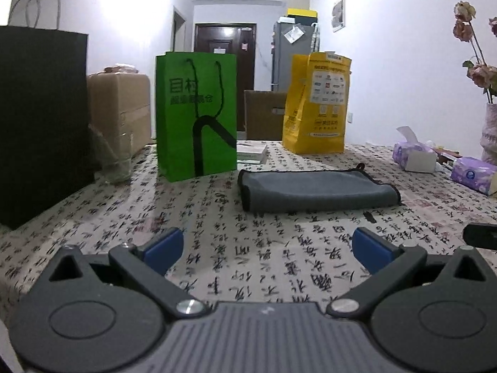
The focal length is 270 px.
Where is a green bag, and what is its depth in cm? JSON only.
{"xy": [195, 114], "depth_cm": 52.2}
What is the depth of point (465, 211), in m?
0.421
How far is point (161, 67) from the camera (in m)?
0.478
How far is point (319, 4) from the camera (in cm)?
293.7
